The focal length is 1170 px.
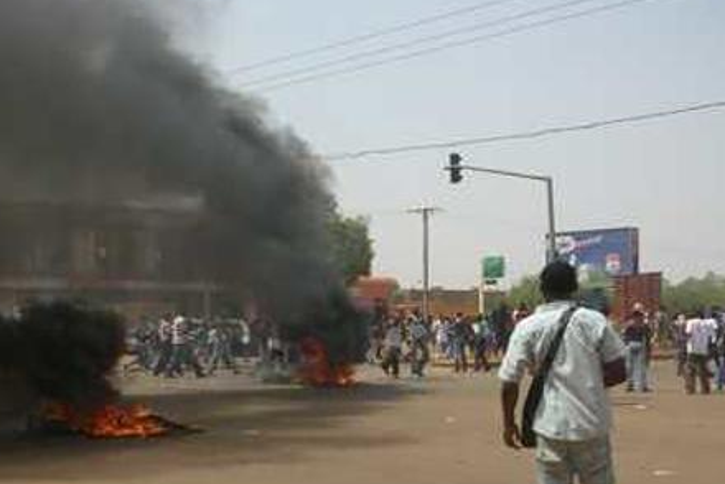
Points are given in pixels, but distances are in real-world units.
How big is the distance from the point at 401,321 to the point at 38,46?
14773 mm

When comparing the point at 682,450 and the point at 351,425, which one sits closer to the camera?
the point at 682,450

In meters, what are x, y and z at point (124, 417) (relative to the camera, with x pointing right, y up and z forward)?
(-2.80, -2.06, 13.57)

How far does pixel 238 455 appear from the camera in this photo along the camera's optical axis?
11.7 meters

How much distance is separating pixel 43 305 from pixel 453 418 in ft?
18.3

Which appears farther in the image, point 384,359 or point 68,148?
point 384,359

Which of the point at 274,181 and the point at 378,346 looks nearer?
the point at 274,181

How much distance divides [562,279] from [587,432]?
771 millimetres

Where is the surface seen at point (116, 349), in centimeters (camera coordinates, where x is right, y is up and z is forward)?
(-310, -136, 1453)

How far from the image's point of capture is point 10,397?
531 inches

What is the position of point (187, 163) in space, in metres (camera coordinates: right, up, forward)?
(-2.99, 1.33, 19.85)

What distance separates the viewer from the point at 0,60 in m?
16.3

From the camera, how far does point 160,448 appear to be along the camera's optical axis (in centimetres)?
1236

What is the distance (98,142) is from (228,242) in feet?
15.6

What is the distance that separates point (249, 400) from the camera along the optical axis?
761 inches

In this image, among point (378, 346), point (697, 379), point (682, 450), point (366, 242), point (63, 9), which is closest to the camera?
point (682, 450)

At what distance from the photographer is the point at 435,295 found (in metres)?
74.9

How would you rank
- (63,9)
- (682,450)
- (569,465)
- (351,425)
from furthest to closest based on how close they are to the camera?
(63,9), (351,425), (682,450), (569,465)

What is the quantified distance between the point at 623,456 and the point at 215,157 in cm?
1133

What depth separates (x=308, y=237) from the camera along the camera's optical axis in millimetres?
23512

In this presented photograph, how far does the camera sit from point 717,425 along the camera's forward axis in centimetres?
1437

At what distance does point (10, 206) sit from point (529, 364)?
1254 centimetres

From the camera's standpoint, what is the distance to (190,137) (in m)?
20.0
